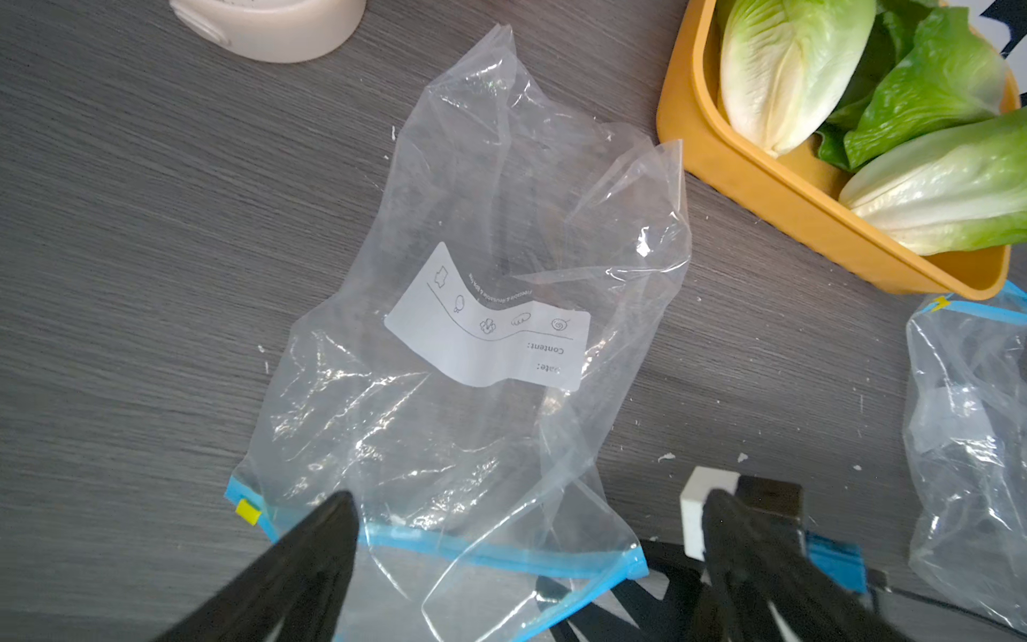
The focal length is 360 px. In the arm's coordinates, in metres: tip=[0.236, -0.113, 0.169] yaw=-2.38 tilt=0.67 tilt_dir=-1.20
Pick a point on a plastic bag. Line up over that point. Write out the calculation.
Plastic bag: pixel (444, 469)
Where the gripper would land: (457, 422)
Error right in the picture: about -0.009 m
Error up in the picture: about -0.028 m
Picture right, in the arm's axes = (cos(yaw), sin(yaw)) = (cos(-2.38), sin(-2.38)) = (-0.724, -0.690)
Picture up, in the arm's axes = (-sin(yaw), cos(yaw)) = (0.690, -0.724)
Move = error right * picture right + error up * picture up = -0.009 * (-0.724, -0.690) + (-0.028) * (0.690, -0.724) = (-0.013, 0.026) m
New position = tip + move = (0.236, -0.113) + (-0.013, 0.026) = (0.223, -0.087) m
Distance to move = sqrt((-0.013)^2 + 0.026^2) = 0.029 m
Lined up to begin with (within 0.02 m)? 0.029 >= 0.02, so no
